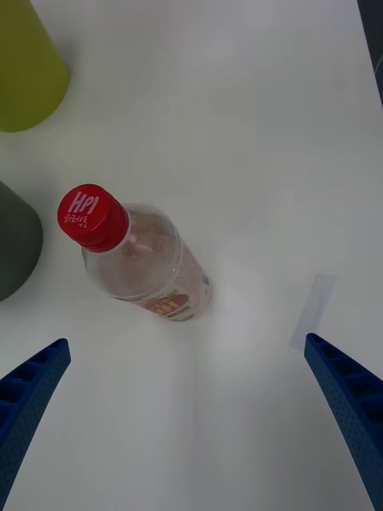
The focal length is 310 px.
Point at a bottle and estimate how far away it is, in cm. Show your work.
Location: (139, 254)
Edge pixels: (92, 279), (174, 227)
Size in pixels = sqrt((174 - 92)^2 + (279 - 227)^2) = 97 px
True size ≈ 6.4 cm
Depth = focal length * true size / size in pixels = 310 * 6.4 / 97 = 20.5 cm
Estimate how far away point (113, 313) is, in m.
0.361
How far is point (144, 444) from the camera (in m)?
0.316
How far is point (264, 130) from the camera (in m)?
0.383
